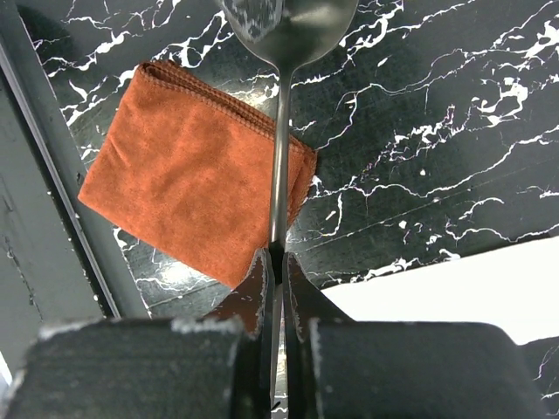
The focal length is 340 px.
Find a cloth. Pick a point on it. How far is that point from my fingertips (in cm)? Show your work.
Where the fingertips would meet: pixel (278, 257), depth ≈ 14.9 cm
Cloth: pixel (179, 175), depth ≈ 29.7 cm
Ahead = object depth - fingertip depth = 29.7 - 14.9 = 14.8 cm
Right of the fingertips ≈ -8.8 cm
Down from the fingertips ≈ -5.3 cm
Total distance = sqrt(ahead^2 + right^2 + down^2) = sqrt(14.8^2 + (-8.8)^2 + (-5.3)^2) = 18.0 cm
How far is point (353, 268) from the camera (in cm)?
31.4
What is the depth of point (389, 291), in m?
0.304
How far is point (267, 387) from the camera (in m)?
0.061
